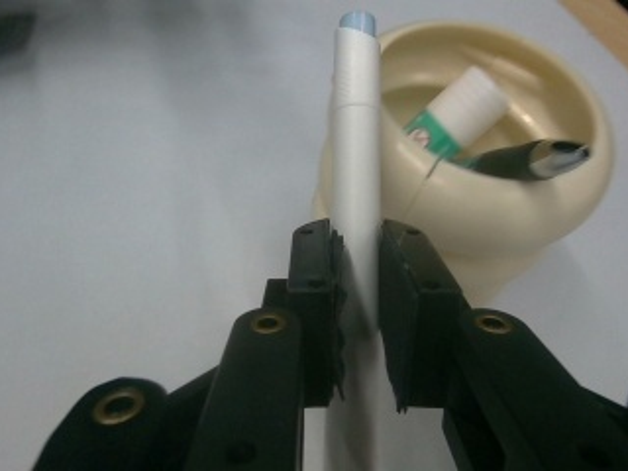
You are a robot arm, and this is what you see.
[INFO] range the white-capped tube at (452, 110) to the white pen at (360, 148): 9.0 centimeters
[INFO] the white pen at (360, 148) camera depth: 10.4 centimeters
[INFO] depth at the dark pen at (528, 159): 11.6 centimeters
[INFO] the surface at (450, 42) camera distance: 17.5 centimeters
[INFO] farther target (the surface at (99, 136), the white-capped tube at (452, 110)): The surface at (99, 136)
